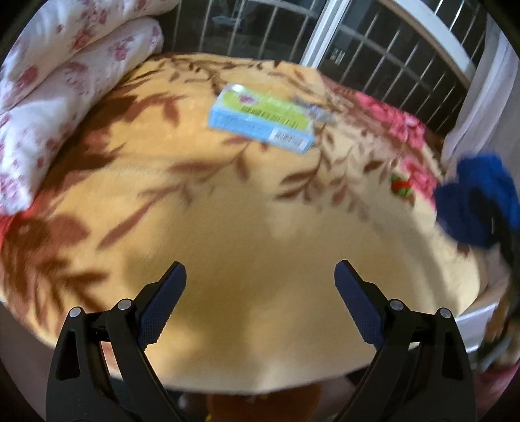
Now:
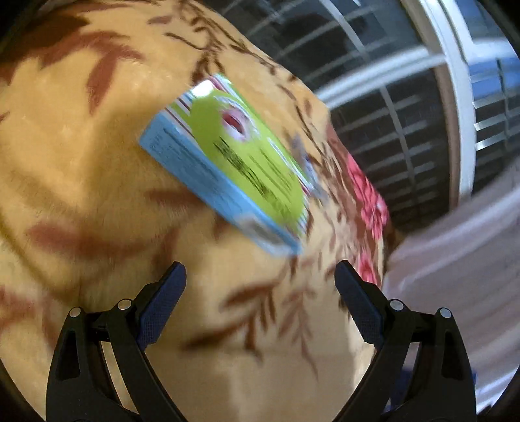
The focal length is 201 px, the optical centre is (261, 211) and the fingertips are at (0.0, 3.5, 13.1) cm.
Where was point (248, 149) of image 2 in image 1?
[261, 106]
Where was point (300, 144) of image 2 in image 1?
[301, 100]
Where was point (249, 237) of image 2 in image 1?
[284, 146]
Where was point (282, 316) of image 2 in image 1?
[332, 191]
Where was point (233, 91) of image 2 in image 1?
[242, 89]
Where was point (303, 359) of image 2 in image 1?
[363, 221]
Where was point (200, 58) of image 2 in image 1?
[212, 84]
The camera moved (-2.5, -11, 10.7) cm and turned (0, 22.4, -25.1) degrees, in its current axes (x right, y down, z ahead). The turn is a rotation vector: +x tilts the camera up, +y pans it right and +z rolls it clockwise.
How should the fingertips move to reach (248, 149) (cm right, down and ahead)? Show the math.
Same point in image 1: (261, 106)
Lens distortion: too large to triangulate
Estimated depth ~ 13.6 cm
Right of the camera ~ -0.9 cm
Down from the camera ~ -4.4 cm
From the fingertips = (right, down, depth) - fingertips = (-0.9, -4.4, 13.6) - (0.0, 3.5, 13.1) = (-0.9, -7.9, 0.5) cm
Between the fingers? no
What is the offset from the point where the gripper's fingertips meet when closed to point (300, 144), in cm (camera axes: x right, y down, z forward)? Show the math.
Same point in image 1: (301, 100)
Lens distortion: too large to triangulate
Estimated depth ~ 28.2 cm
Right of the camera ~ 5.7 cm
Down from the camera ~ -9.8 cm
From the fingertips = (right, down, depth) - fingertips = (5.7, -9.8, 28.2) - (0.0, 3.5, 13.1) = (5.7, -13.3, 15.1) cm
Between the fingers? no
